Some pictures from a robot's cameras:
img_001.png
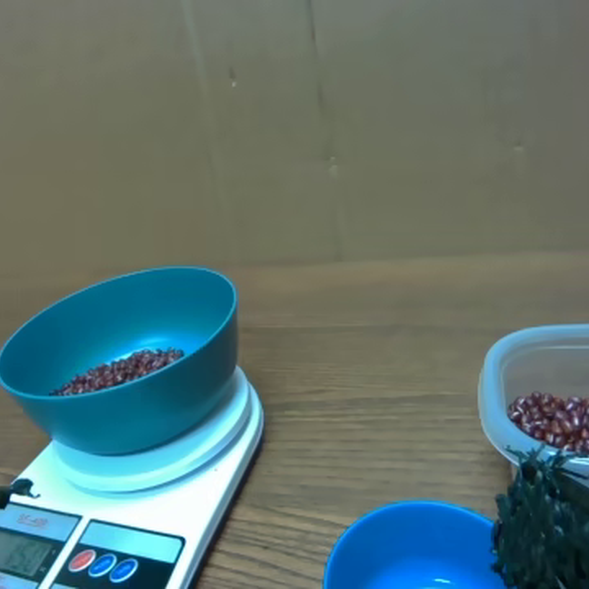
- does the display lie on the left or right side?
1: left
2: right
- 1
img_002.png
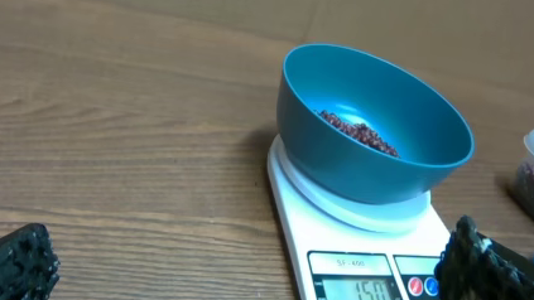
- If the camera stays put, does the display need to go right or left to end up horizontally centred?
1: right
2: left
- 2
